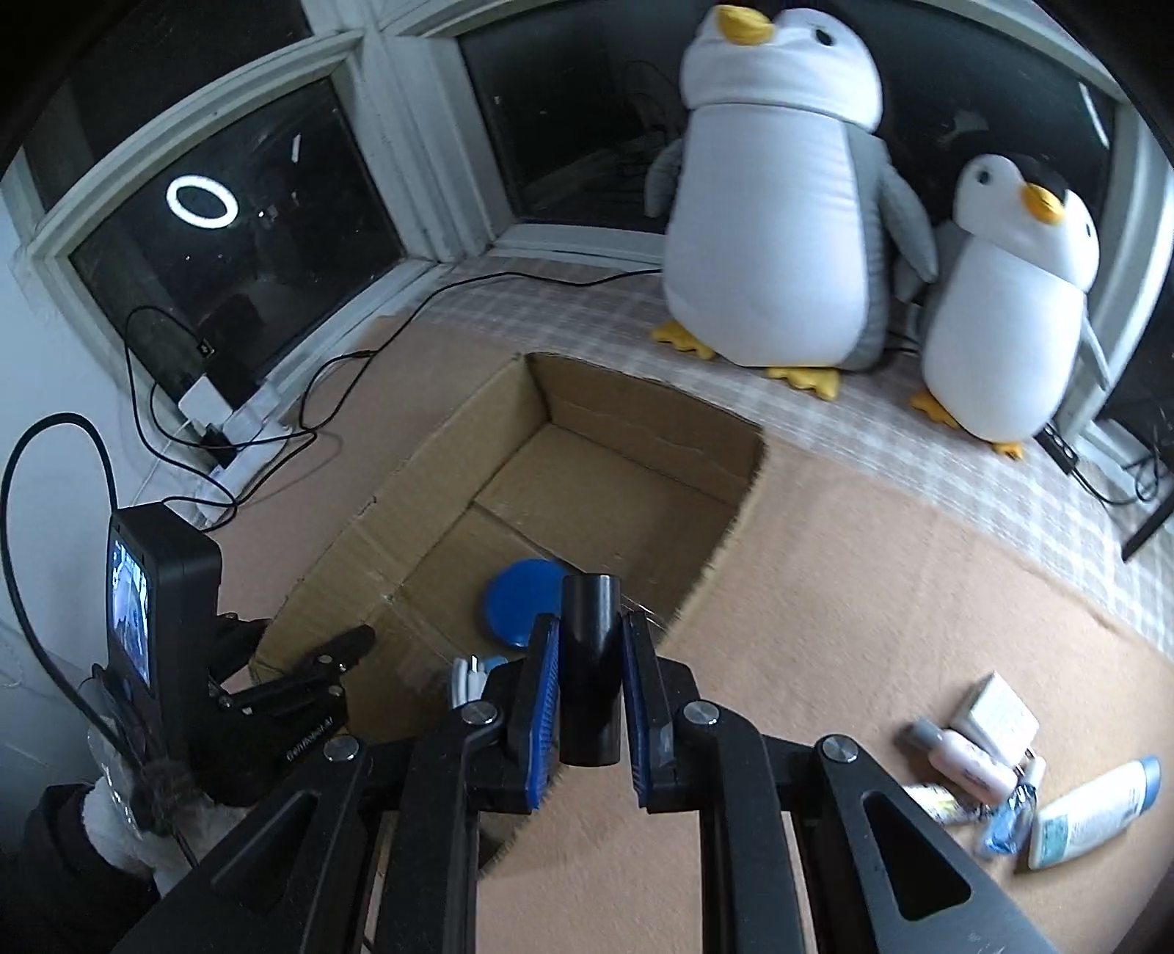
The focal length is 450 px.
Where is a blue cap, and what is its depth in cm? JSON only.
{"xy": [527, 588], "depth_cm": 23.6}
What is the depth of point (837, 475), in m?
0.255
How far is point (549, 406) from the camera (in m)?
0.309
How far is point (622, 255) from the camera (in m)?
0.437
